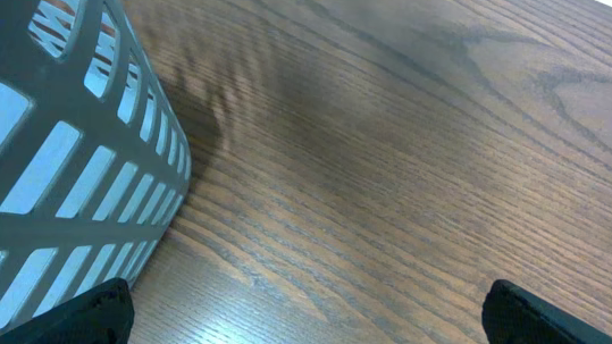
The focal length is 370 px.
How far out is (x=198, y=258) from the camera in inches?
10.75

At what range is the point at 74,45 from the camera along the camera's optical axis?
8.6cm

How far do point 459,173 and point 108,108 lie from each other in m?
0.258

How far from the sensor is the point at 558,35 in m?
0.321

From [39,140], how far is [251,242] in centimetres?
20.1

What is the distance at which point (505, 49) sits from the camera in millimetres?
317

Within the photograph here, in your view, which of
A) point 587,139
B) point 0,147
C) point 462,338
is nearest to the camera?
point 0,147

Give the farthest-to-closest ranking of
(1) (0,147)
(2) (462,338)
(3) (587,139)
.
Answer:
(3) (587,139)
(2) (462,338)
(1) (0,147)

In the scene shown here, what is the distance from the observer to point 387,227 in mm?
282

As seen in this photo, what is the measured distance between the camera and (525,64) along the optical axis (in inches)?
12.37

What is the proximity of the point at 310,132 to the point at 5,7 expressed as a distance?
237mm

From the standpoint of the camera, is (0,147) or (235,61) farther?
(235,61)

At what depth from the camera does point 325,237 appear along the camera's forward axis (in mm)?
279

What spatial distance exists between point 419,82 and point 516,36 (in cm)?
10.0

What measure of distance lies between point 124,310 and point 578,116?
35.6 centimetres

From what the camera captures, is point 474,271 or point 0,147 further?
point 474,271

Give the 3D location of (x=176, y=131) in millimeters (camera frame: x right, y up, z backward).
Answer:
(-71, 22, -202)

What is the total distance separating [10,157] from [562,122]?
1.180 ft

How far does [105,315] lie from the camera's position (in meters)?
0.087

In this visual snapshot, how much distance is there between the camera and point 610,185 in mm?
293

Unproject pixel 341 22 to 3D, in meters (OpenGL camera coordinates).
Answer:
(0.031, 0.130, -0.318)

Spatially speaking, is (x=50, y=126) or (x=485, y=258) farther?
(x=485, y=258)

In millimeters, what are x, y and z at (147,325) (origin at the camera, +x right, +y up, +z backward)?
(-113, -110, -262)
